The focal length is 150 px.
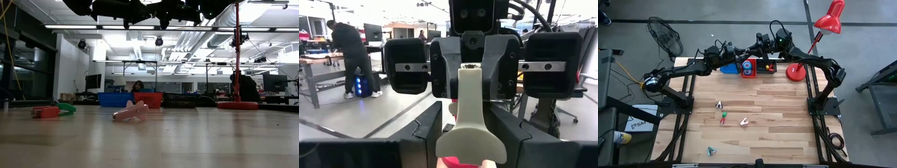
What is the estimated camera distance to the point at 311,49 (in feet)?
9.90

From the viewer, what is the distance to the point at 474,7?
0.16 metres

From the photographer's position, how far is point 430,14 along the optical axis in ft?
15.73

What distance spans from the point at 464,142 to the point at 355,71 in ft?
11.73

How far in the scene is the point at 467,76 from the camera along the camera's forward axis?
0.08 metres

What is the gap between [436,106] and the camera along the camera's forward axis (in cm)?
9.8

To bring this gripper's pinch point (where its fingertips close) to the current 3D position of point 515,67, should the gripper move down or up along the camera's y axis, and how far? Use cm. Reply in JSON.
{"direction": "up", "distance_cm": 3.5}

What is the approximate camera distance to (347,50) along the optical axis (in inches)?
110.79

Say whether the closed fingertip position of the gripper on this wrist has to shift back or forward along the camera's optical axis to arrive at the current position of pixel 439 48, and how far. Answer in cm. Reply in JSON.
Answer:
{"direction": "forward", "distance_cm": 3.1}

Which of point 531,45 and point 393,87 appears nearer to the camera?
point 531,45

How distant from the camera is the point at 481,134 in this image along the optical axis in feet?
0.24

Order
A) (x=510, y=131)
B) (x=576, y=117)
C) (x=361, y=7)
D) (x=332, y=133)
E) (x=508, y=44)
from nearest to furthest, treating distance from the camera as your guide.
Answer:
(x=510, y=131) → (x=508, y=44) → (x=332, y=133) → (x=576, y=117) → (x=361, y=7)

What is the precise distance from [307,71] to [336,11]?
235.4 centimetres

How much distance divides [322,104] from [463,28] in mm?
3586

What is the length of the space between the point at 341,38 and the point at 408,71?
3303 mm

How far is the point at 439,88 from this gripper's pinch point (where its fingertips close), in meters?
0.05

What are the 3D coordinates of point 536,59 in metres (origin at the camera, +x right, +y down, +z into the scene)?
(0.087, -0.025, 0.149)

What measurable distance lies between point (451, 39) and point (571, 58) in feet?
0.36

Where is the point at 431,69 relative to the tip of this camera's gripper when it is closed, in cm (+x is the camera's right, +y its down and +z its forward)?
(-2.8, -3.5, 3.8)

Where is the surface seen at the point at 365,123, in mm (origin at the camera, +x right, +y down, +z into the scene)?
(-1272, 585, 2277)

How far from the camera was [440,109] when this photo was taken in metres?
0.09

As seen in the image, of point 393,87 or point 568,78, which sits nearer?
point 568,78

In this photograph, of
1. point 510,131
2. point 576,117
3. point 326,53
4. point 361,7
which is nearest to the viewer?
point 510,131

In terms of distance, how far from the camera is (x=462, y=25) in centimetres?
16.8

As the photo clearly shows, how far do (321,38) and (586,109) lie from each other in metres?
6.12

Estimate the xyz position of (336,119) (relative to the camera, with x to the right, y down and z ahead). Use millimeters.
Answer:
(-1788, 536, 2360)

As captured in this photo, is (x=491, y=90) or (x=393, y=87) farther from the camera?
(x=393, y=87)
